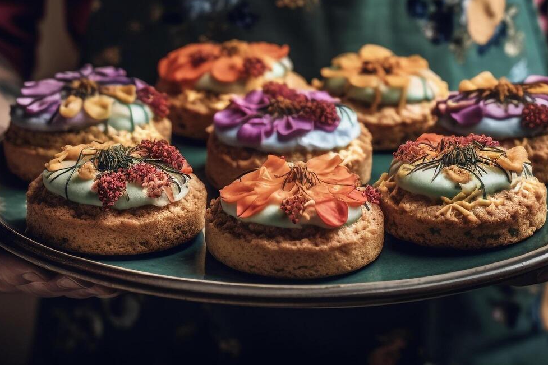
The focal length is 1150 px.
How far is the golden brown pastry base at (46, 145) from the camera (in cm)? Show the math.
Edges: (2, 144), (170, 140)
Actual size ≈ 9.3 cm
Size in the image = √((170 - 2)² + (144 - 140)²) = 168 px
Depth = focal length × actual size / size in the image = 1150 × 9.3 / 168 = 63.7 cm
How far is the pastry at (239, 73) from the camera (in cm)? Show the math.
Edges: (170, 108), (289, 48)
Actual size ≈ 8.3 cm
Size in the image = √((289 - 170)² + (108 - 48)²) = 133 px
Depth = focal length × actual size / size in the image = 1150 × 8.3 / 133 = 71.8 cm
